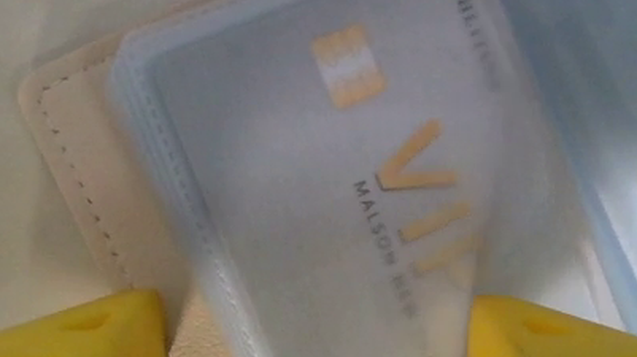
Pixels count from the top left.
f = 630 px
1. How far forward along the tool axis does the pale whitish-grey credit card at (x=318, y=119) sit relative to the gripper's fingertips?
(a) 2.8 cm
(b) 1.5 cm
b
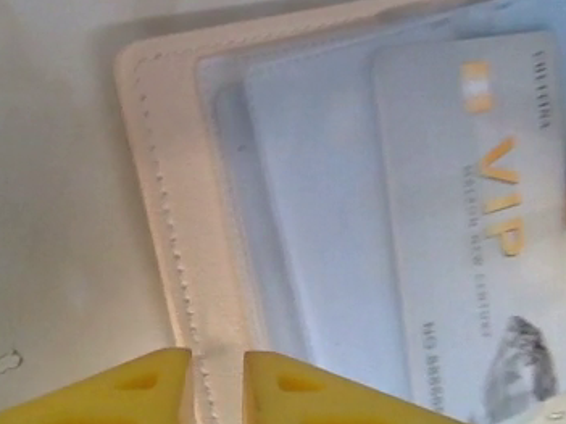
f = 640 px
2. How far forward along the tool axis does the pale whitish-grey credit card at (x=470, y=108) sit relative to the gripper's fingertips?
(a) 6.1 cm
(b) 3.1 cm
a
